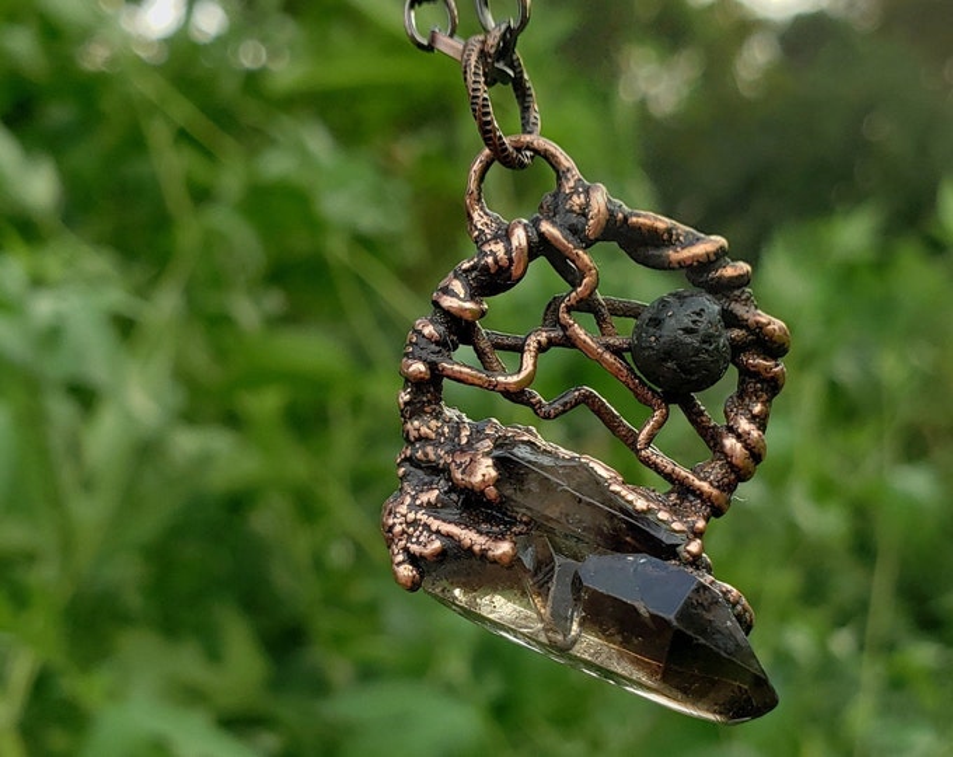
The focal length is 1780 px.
### how far apart the porous lava bead at pixel column 681, row 342 and the smoky quartz crystal at pixel column 606, row 589
(Unit: mm)
20 millimeters

### the depth at the porous lava bead at pixel column 681, row 342, in mm?
138 millimeters

### What's the distance to the smoky quartz crystal at pixel column 606, row 589 from the camera position, in mm?
135 millimeters

